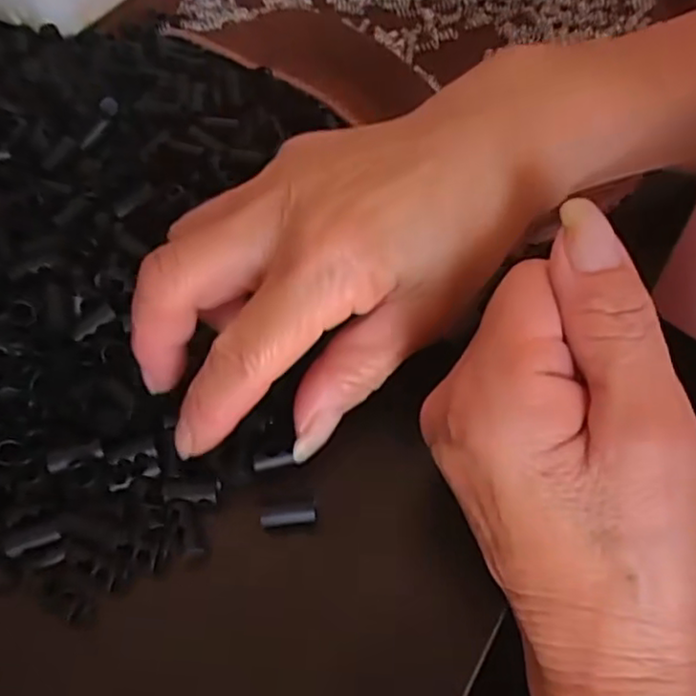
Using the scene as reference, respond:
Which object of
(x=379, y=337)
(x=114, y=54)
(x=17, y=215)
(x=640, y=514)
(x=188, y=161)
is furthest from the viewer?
(x=114, y=54)

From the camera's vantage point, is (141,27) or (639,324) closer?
(639,324)

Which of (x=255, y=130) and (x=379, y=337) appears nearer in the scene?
(x=379, y=337)

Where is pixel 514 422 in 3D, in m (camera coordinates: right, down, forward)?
(0.040, 0.018, 0.160)

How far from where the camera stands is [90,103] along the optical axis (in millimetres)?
306

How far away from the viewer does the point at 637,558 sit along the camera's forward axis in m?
0.155

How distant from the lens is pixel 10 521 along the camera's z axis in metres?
0.223

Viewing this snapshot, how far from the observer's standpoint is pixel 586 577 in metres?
0.160

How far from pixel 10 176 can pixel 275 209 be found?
146 millimetres

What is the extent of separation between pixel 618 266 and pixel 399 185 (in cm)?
6.5

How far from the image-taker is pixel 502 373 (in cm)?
16.3

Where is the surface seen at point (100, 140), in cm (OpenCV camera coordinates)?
(-11.3, -9.5, 30.5)

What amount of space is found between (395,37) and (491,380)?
252 millimetres

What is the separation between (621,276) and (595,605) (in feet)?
0.264

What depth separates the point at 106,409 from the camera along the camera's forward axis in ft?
0.759

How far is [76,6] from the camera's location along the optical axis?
36.3 centimetres

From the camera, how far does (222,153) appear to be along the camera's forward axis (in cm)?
29.9

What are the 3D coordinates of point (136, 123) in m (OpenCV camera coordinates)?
(-0.098, -0.104, 0.310)

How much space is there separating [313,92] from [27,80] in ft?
0.436

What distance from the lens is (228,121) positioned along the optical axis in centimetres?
31.0

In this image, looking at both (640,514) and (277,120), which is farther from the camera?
(277,120)

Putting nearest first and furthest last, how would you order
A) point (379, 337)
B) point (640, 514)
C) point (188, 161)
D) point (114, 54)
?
point (640, 514), point (379, 337), point (188, 161), point (114, 54)

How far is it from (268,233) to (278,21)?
208mm
